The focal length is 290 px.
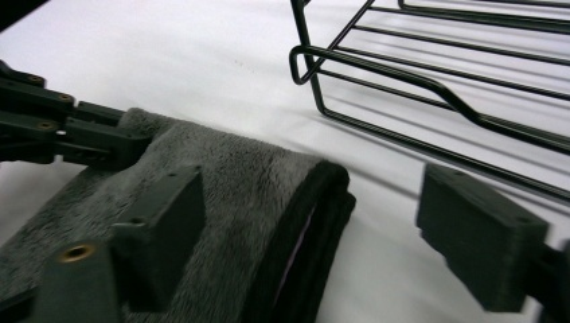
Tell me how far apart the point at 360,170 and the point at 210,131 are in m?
0.080

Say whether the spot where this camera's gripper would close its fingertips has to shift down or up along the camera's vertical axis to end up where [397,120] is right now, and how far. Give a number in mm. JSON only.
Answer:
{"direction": "up", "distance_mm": 28}

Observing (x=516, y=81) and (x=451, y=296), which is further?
(x=516, y=81)

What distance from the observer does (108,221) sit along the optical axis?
0.393ft

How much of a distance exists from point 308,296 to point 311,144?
0.258 ft

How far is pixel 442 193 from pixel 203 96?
0.170 m

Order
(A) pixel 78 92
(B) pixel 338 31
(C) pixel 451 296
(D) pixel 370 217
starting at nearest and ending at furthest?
(C) pixel 451 296
(D) pixel 370 217
(B) pixel 338 31
(A) pixel 78 92

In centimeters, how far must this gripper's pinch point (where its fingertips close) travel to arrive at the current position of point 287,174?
1.0

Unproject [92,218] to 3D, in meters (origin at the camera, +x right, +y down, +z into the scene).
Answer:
(-0.083, 0.025, 0.125)

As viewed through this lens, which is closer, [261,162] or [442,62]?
[261,162]

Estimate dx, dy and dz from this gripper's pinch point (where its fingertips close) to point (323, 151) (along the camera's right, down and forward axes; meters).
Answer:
(0.012, -0.012, 0.043)

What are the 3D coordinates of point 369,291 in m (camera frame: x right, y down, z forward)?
(0.033, 0.051, 0.114)

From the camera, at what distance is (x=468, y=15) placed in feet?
0.595

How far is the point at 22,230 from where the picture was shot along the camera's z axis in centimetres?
13.9

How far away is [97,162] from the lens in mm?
154

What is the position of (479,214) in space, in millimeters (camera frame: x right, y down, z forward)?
(46, 13, 68)

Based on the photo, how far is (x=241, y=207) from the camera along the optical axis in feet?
0.369

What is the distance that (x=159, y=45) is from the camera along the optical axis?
263 mm

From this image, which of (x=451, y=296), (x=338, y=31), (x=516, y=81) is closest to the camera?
(x=451, y=296)

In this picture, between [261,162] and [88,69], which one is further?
[88,69]

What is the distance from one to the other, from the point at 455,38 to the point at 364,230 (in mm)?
136

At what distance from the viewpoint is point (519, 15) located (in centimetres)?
17.0

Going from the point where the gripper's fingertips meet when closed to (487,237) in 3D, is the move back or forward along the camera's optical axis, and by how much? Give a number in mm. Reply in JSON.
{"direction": "back", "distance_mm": 45}

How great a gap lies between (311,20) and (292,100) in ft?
0.272

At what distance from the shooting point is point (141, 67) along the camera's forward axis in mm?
248

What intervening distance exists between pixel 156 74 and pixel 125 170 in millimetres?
111

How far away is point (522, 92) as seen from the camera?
14.7 cm
